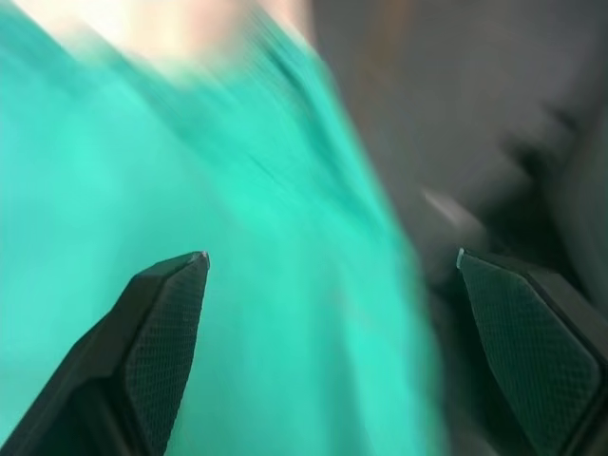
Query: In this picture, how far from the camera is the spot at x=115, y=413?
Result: 2.4 in
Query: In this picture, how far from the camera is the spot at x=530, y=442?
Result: 2.9 in
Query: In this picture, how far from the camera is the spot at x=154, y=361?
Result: 2.7 in
